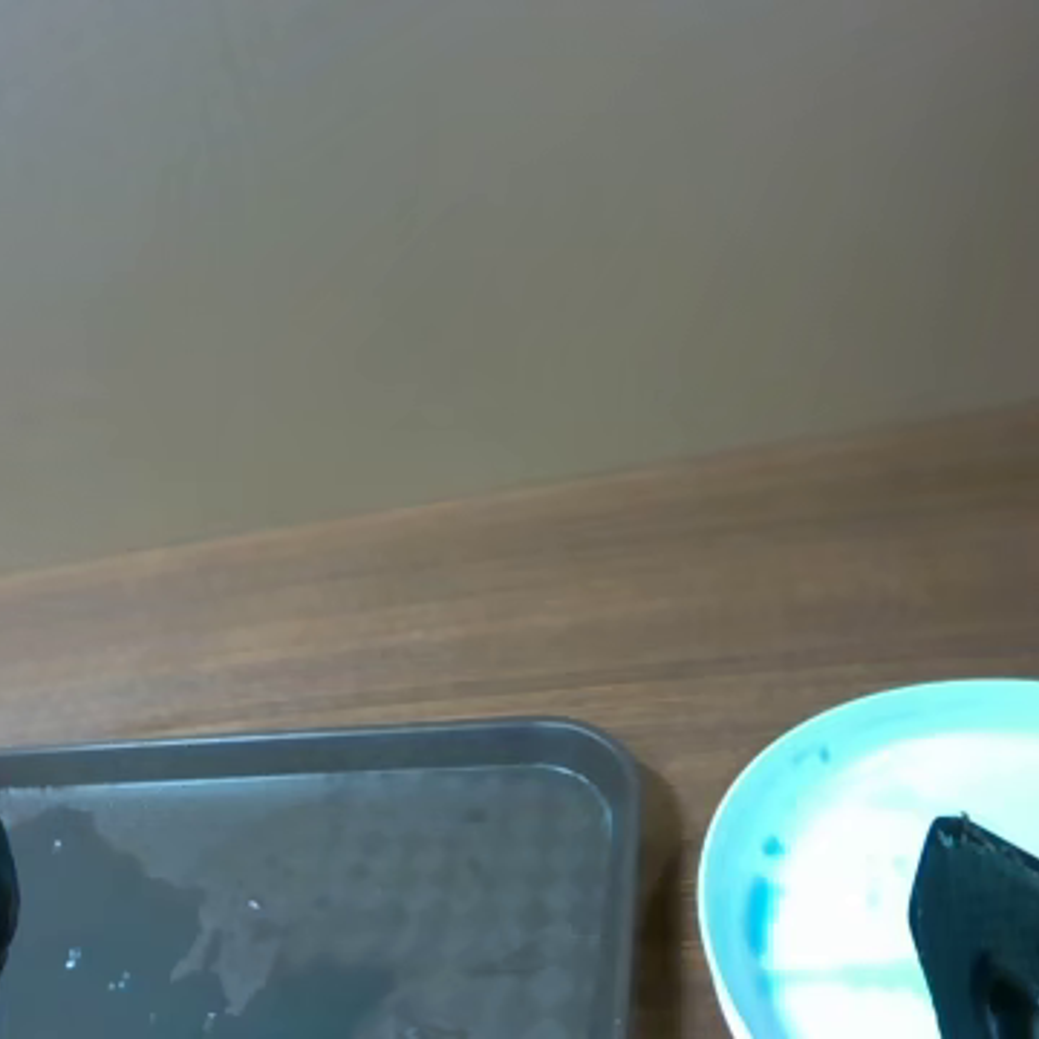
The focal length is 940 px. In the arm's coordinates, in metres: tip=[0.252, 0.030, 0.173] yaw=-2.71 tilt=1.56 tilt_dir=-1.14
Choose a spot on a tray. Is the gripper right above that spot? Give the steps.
Tray: pixel (330, 884)
Going straight down, the gripper lands: below the picture
Gap right in the picture ≈ -0.099 m
Gap up in the picture ≈ 0.185 m
Picture right, in the arm's axes = (cos(yaw), sin(yaw)) = (cos(-2.71), sin(-2.71)) = (-0.908, -0.418)
Picture up, in the arm's axes = (-sin(yaw), cos(yaw)) = (0.418, -0.908)
Move = gap right · picture right + gap up · picture up = -0.099 · (-0.908, -0.418) + 0.185 · (0.418, -0.908) = (0.167, -0.127) m
Goal = tip + move = (0.252, 0.030) + (0.167, -0.127) = (0.419, -0.097) m
Length of the move = √(0.167² + (-0.127)²) = 0.210 m
Lined up (within 0.02 m)? 0.210 ≥ 0.02, so no
